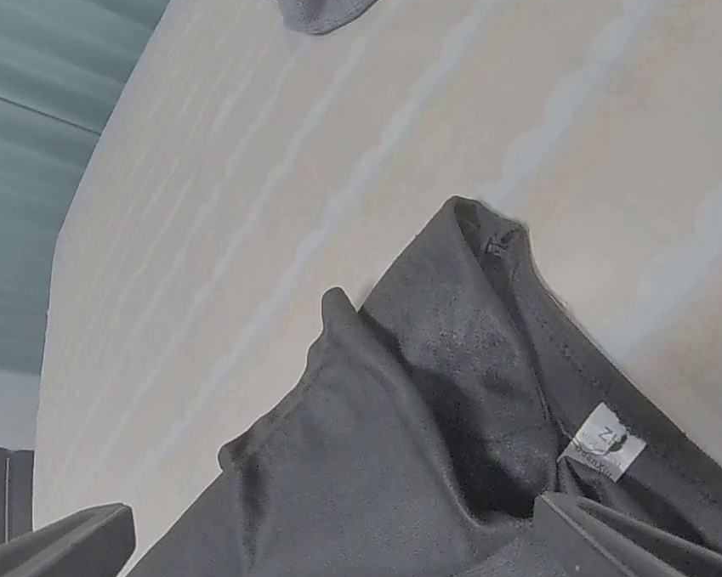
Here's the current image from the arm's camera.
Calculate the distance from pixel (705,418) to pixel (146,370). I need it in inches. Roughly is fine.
roughly 18 in

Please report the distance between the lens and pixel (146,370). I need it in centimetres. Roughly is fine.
42 cm or so.

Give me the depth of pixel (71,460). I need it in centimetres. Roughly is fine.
59 cm or so.

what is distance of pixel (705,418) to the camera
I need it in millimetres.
Close to 111 mm.

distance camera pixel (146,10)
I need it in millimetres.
About 1201 mm.

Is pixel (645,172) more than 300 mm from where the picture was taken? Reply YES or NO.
NO

